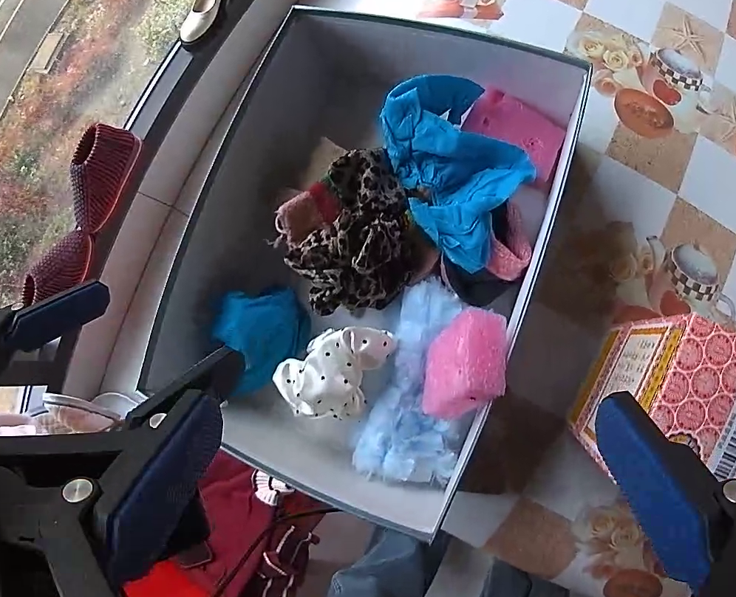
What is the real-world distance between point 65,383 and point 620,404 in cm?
124.0

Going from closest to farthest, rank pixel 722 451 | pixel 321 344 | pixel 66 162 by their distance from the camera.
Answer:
pixel 722 451, pixel 321 344, pixel 66 162

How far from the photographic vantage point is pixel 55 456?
0.10 meters

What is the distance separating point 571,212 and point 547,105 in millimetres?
81

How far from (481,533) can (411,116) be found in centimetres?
29.4

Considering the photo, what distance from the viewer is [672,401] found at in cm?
14.8

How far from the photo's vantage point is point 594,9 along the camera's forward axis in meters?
0.30

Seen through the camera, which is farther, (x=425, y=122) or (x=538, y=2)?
(x=538, y=2)

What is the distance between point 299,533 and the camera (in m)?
0.61

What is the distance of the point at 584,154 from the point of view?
30.4 centimetres

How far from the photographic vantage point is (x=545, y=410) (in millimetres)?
299

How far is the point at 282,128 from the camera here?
1.052 feet

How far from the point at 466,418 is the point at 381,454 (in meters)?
0.06

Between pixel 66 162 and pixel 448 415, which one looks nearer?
pixel 448 415

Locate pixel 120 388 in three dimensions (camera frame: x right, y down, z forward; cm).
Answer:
(-67.1, 25.2, 109.0)

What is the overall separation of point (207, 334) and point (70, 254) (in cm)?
78.5

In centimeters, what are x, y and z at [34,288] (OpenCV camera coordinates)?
(-73.4, -0.6, 80.3)

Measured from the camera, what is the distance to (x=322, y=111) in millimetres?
360

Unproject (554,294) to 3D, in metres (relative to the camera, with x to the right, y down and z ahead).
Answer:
(0.132, -0.001, 0.305)

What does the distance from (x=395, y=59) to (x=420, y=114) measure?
0.08 m

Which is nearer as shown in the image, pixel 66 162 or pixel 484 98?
pixel 484 98

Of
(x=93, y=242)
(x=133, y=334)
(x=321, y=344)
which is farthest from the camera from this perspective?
(x=133, y=334)

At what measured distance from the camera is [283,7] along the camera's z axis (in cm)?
101.4
